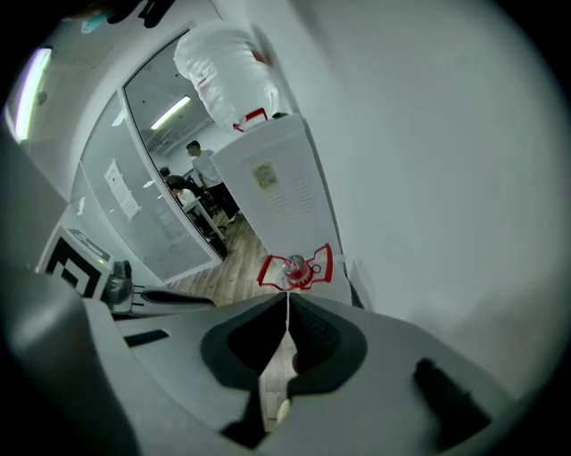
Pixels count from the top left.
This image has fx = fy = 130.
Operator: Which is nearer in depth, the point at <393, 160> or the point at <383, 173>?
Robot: the point at <393, 160>
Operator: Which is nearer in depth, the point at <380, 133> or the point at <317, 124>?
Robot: the point at <380, 133>
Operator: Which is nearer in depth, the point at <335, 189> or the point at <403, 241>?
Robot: the point at <403, 241>
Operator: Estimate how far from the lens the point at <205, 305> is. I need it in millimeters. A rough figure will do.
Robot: 137 millimetres
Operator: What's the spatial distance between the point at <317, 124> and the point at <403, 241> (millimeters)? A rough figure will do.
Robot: 290 millimetres
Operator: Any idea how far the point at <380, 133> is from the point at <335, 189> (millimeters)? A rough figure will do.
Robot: 239 millimetres
